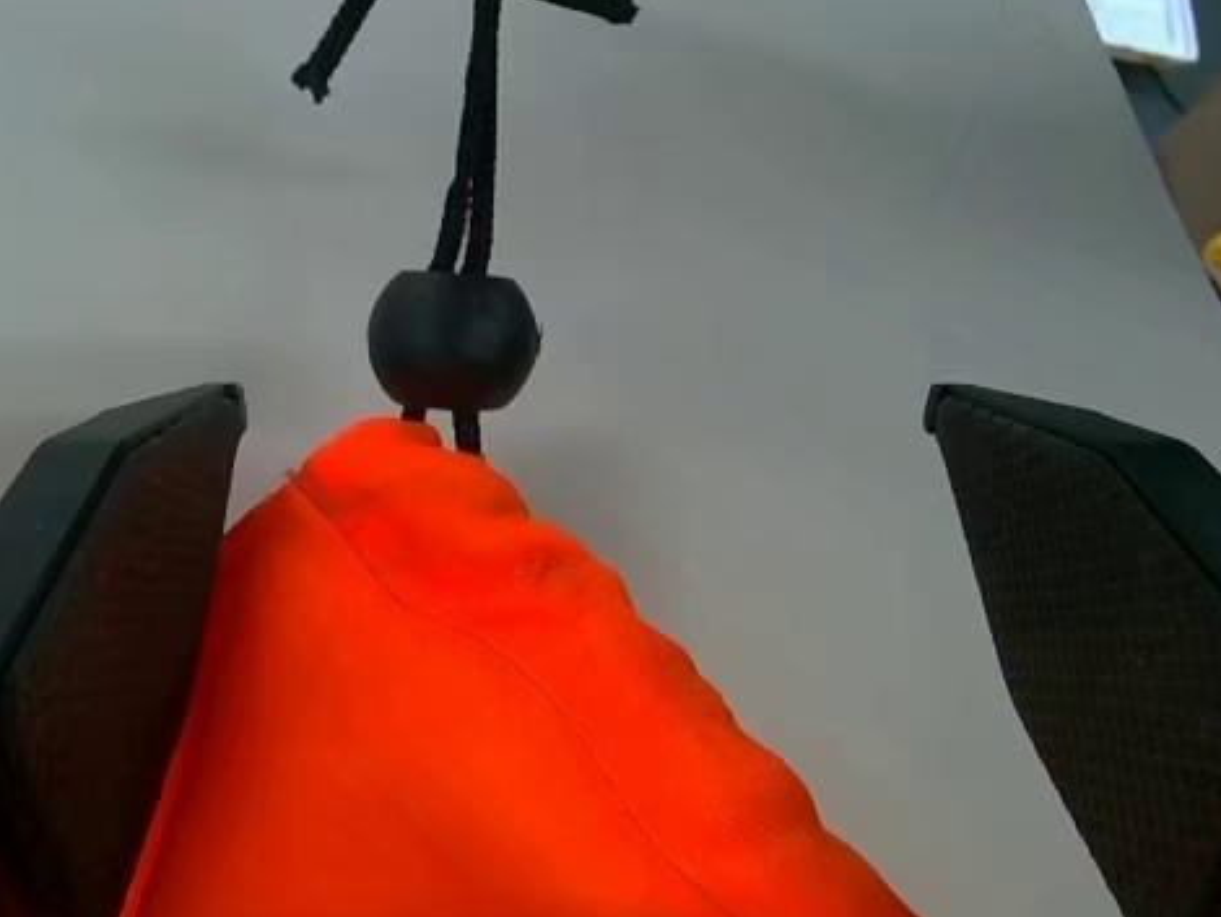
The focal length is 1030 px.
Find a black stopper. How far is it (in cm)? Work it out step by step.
Pixel: (450, 339)
Opposite edges: (366, 335), (540, 352)
Span in pixels = sqrt((540 - 366)^2 + (352 - 335)^2) = 175 px
Actual span ≈ 1.8 cm
Depth = focal length * actual span / span in pixels = 1030 * 1.8 / 175 = 10.6 cm
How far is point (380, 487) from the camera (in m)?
0.095
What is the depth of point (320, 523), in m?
0.096
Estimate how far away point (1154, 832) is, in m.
0.069
